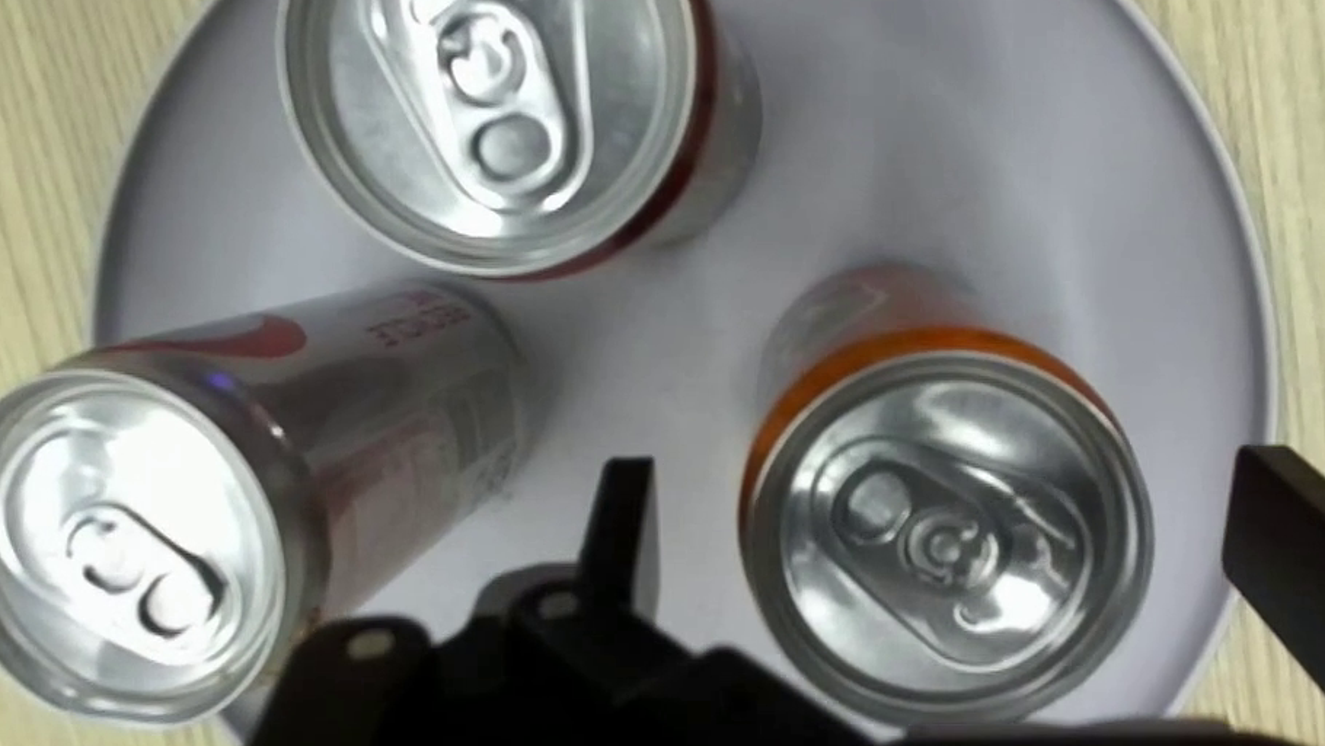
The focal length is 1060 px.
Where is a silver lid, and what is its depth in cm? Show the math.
Position in the image: (491, 45)
Opposite edges: (284, 69), (701, 69)
Size in the image = 701 - 284 = 417 px
True size: about 5.4 cm
Depth = focal length * true size / size in the image = 1060 * 5.4 / 417 = 13.7 cm
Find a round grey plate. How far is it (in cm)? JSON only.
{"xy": [989, 150], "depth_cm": 23.1}
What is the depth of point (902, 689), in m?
0.148
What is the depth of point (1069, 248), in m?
0.234
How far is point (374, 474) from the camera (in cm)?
17.3
